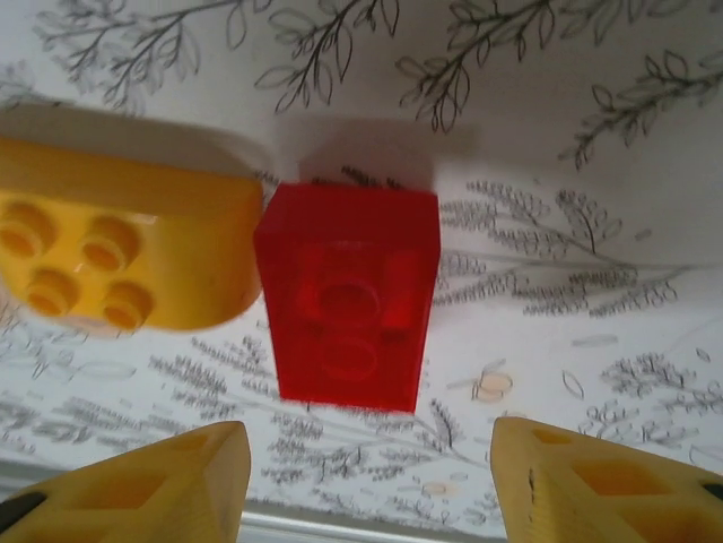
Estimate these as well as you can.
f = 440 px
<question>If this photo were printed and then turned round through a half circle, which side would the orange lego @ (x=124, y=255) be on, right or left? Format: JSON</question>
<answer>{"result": "right"}</answer>
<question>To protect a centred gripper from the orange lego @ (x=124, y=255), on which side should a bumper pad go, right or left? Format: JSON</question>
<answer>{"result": "left"}</answer>
